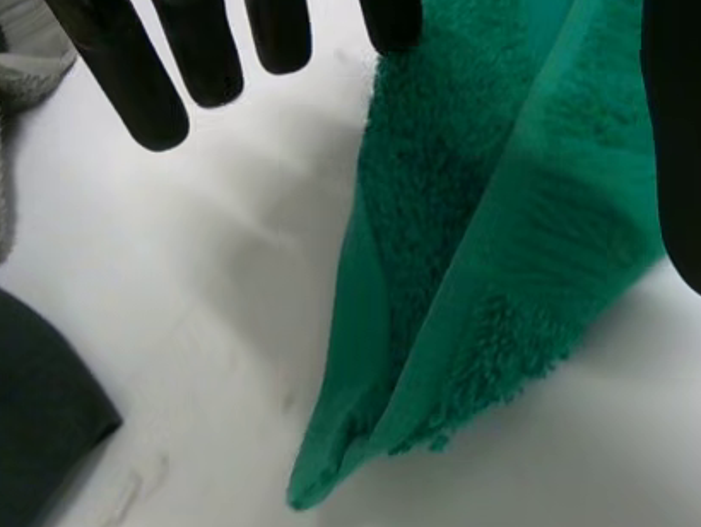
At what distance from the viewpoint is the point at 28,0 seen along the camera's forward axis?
0.348 metres

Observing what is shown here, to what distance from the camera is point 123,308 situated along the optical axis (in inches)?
8.83

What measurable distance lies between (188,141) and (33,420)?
10.6 cm

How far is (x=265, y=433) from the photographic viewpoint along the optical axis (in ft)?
0.609

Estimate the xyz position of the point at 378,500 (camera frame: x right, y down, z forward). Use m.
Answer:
(0.007, 0.058, 0.166)

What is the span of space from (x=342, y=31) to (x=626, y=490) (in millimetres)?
175

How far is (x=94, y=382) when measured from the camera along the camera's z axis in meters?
0.212

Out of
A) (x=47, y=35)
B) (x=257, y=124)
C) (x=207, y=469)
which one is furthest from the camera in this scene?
(x=47, y=35)

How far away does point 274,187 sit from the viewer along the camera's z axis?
221 millimetres

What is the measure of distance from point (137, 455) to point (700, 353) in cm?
15.3

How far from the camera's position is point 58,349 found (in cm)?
21.5

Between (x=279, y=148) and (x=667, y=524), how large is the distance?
0.515ft

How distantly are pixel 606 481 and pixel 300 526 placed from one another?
7.6 centimetres

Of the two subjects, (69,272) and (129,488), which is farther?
(69,272)

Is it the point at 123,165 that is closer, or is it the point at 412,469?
the point at 412,469

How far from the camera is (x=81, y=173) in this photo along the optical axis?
0.265m

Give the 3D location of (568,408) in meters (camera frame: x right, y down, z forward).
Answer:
(0.052, 0.035, 0.159)

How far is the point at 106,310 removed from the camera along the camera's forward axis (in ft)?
0.744

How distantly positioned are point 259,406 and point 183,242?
0.219 ft

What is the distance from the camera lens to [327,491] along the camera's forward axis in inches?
6.40

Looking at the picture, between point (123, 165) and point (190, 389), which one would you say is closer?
point (190, 389)

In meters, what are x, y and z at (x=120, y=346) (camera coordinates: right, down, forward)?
(-0.073, 0.026, 0.218)

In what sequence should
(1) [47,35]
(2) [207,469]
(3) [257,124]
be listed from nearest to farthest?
(2) [207,469] < (3) [257,124] < (1) [47,35]
